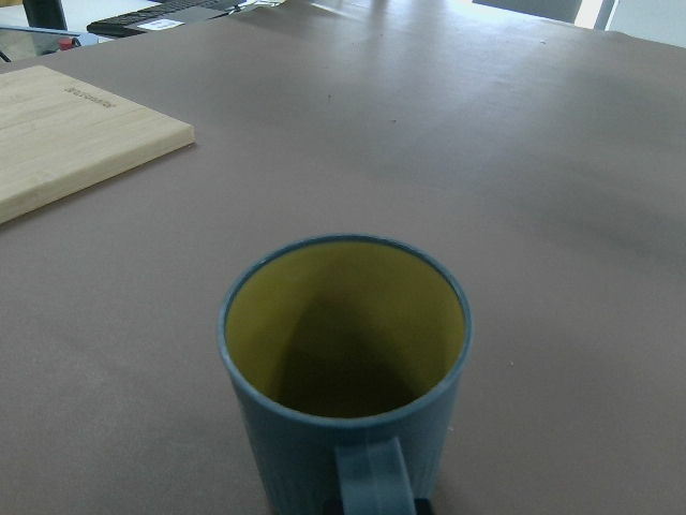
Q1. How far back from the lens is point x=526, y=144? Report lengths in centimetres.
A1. about 54.3 cm

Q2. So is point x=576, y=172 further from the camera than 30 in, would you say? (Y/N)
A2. N

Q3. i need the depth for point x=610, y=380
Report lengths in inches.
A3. about 11.2 in

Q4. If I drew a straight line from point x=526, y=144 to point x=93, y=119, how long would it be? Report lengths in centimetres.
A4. about 43.7 cm

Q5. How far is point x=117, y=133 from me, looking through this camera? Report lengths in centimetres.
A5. about 43.9 cm

